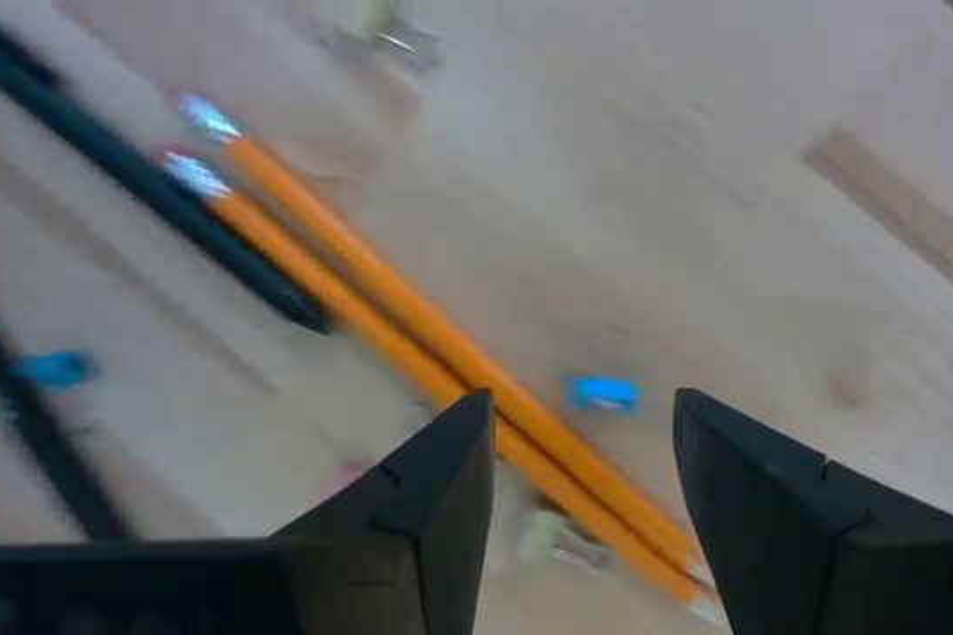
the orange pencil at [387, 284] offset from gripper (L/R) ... left by 0.051 m
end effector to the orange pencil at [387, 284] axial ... 0.049 m
